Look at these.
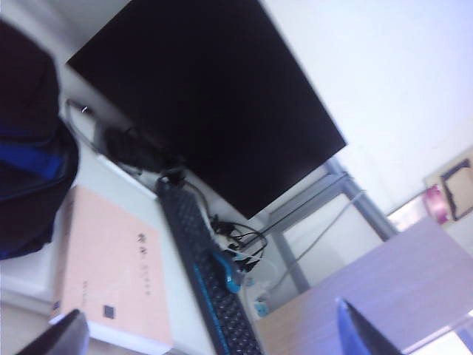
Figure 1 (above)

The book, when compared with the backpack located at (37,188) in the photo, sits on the right.
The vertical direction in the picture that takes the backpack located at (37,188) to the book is down.
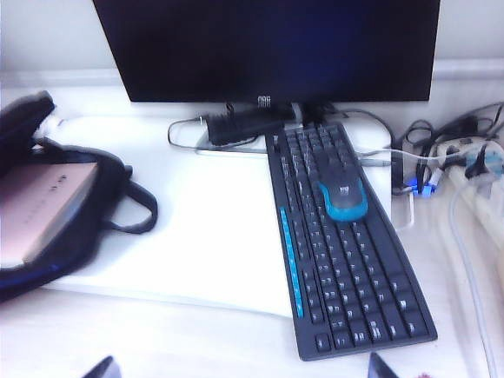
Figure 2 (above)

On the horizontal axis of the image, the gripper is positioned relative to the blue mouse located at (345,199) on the left.
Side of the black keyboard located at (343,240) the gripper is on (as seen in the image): left
